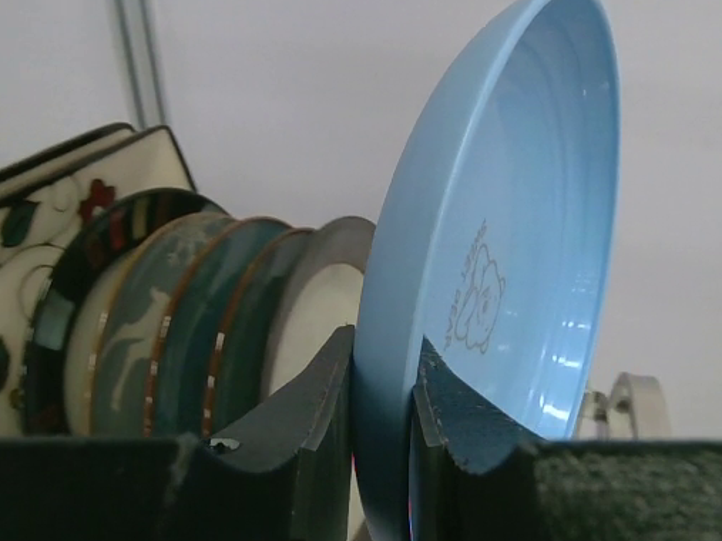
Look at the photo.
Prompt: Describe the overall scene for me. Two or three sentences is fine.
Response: A black gripper is holding up a light blue dish with a small cartoon animal drawn on it. Behind it, several plates of different colors and patterns stand on edge in a row. The background is a plain pale wall.

Prompt: Let me know the depth of pixel <339, 235>. I need it in cm. Reply in plain English.
Response: About 30.9 centimetres.

Prompt: Determine the additional camera distance of pixel <600, 110> over pixel <420, 207>. I need it in cm. Reply in plain English.
Response: Pixel <600, 110> is 10.5 centimetres farther back.

Prompt: does the light blue plate near <511, 208> exceed 9 centimetres in distance from the camera
Return a boolean.
Response: true

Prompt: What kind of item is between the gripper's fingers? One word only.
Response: plate

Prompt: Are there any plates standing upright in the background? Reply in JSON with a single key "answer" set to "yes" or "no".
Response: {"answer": "yes"}

